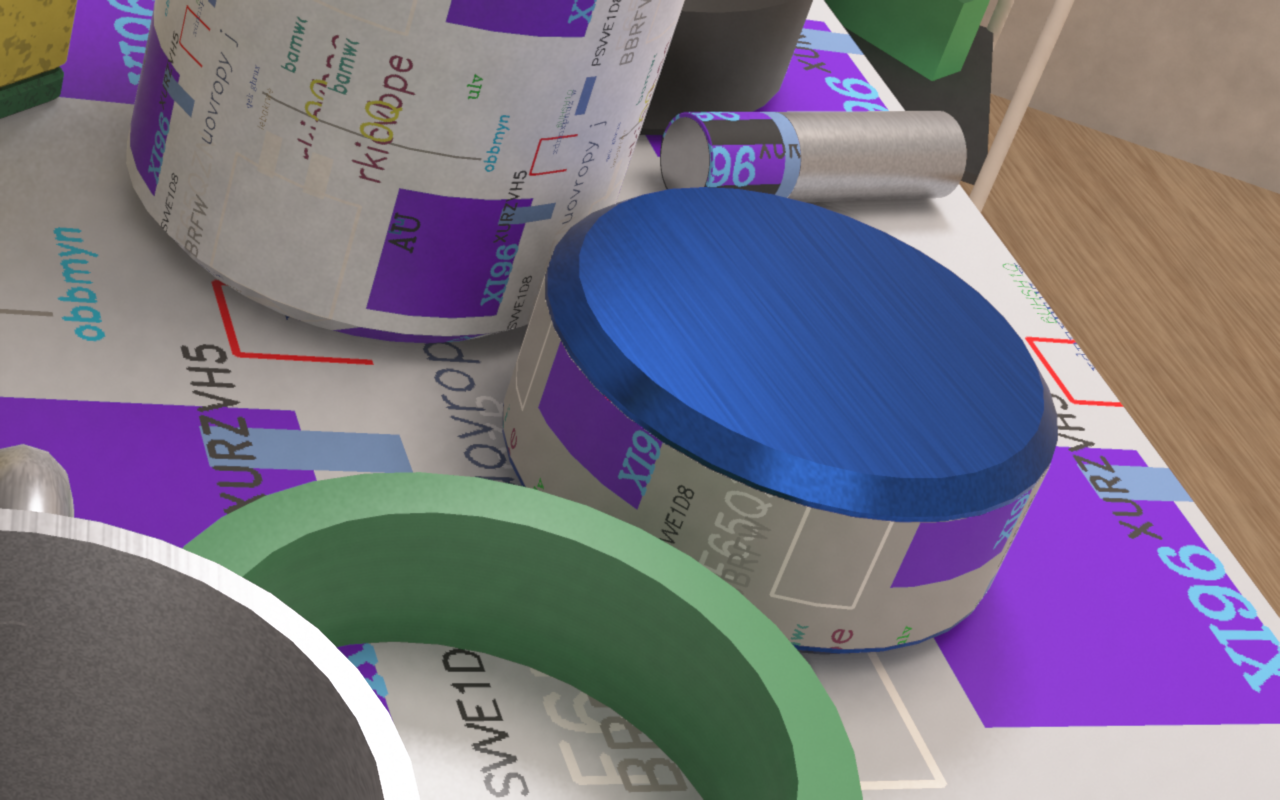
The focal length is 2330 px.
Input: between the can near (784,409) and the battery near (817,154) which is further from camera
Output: The battery
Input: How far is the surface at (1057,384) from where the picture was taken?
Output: 44.5 cm
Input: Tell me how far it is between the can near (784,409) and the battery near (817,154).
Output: 12.9 cm
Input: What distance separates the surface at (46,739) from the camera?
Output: 22.3 cm
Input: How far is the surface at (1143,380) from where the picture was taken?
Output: 226.9 cm
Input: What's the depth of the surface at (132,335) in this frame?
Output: 37.0 cm
